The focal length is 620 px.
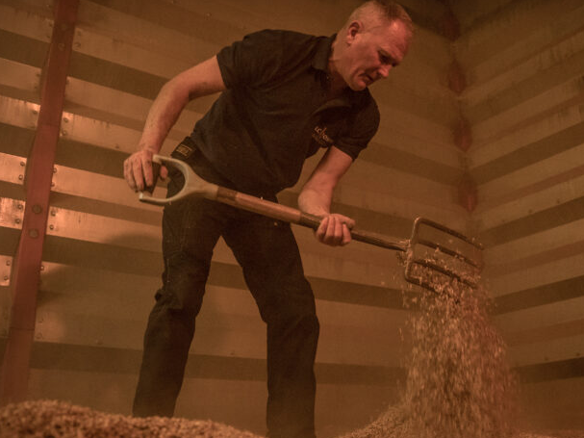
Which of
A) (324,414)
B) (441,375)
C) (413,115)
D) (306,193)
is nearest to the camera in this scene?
(441,375)

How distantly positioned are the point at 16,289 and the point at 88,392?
57 centimetres

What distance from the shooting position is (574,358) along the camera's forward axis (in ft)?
11.9

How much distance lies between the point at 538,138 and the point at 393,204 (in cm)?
109

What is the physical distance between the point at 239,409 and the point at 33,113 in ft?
5.96

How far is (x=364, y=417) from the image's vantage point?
140 inches

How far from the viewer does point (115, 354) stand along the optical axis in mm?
3080

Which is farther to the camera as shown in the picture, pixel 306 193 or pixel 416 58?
pixel 416 58

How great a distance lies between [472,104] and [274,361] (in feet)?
9.87

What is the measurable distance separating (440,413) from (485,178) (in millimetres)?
2466

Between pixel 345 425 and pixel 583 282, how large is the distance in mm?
1661

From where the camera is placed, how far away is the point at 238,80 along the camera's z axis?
2557mm

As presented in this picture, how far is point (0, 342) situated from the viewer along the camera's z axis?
2.90 meters

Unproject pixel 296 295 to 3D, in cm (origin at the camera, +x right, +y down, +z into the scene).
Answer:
(2, 30, 250)

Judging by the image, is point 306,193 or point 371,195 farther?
point 371,195

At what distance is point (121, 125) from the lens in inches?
133

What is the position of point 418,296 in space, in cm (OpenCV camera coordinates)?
(83, 50, 400)

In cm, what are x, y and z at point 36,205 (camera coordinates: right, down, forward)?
(-121, -7, 305)

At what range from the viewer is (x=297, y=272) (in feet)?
8.44

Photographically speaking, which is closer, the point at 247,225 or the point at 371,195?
the point at 247,225

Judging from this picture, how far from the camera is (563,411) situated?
3.63 m

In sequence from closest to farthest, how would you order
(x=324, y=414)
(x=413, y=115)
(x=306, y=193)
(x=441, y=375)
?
(x=441, y=375) → (x=306, y=193) → (x=324, y=414) → (x=413, y=115)

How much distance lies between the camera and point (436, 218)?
4219 mm
